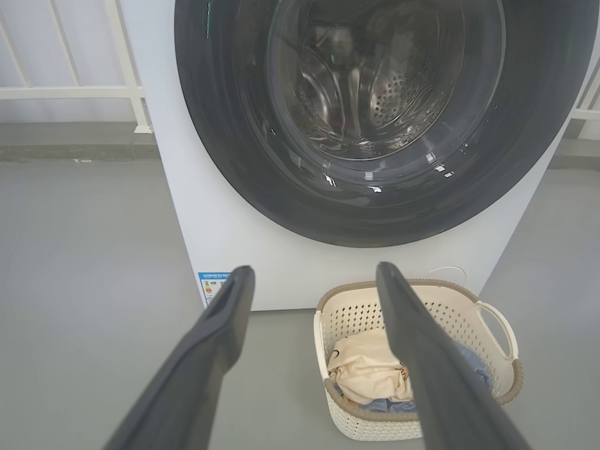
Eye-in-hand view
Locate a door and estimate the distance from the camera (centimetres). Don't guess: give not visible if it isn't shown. (224,144), 37.5 cm
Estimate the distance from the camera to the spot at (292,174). 41.4 cm
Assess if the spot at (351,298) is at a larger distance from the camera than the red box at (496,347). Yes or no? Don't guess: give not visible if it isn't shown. not visible
